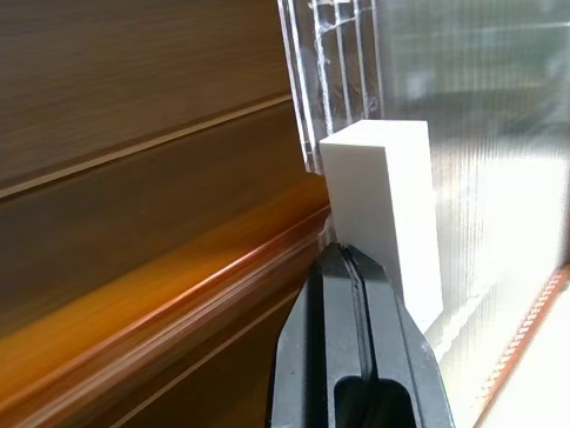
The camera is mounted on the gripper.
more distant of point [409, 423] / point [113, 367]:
point [113, 367]
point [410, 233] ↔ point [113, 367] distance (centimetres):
6.6
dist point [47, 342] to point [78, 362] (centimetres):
0.7
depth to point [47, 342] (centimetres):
8.9
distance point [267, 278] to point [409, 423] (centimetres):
5.0
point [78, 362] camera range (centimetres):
8.8
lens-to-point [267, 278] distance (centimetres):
10.7
